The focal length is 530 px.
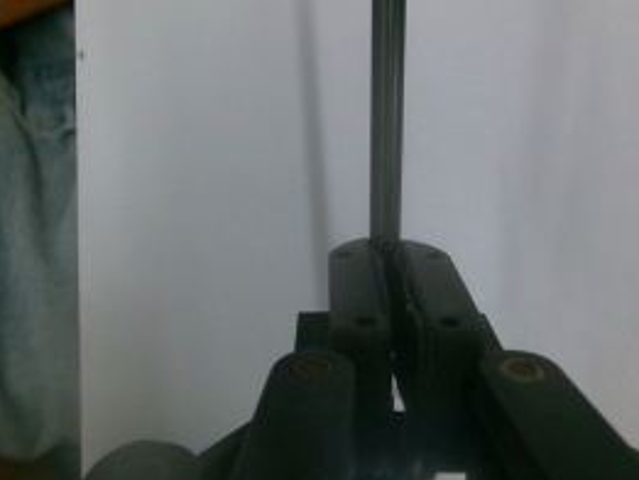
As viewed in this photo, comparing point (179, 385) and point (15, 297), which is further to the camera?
point (15, 297)

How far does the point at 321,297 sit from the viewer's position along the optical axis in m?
0.183

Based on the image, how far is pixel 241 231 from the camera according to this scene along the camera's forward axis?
18.6cm

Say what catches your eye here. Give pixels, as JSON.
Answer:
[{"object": "rod", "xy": [385, 99]}]

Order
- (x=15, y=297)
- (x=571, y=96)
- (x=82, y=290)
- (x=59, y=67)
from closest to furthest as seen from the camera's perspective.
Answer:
(x=571, y=96) < (x=82, y=290) < (x=15, y=297) < (x=59, y=67)

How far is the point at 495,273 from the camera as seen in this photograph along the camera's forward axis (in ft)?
0.578

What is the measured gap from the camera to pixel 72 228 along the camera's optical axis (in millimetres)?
257

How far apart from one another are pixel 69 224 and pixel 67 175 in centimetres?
2.7

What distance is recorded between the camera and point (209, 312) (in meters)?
0.187

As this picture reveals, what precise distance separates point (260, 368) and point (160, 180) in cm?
7.5

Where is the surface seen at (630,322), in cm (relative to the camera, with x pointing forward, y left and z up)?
(17.1, -10.2, -2.7)

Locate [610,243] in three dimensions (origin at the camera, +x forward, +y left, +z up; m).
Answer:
(0.172, -0.096, -0.001)

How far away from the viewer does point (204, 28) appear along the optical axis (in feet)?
0.617

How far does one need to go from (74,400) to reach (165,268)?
131 millimetres

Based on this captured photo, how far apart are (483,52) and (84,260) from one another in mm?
157

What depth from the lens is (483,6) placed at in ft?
0.581

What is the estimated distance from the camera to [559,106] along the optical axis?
174mm

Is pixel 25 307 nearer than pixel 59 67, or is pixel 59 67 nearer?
pixel 25 307
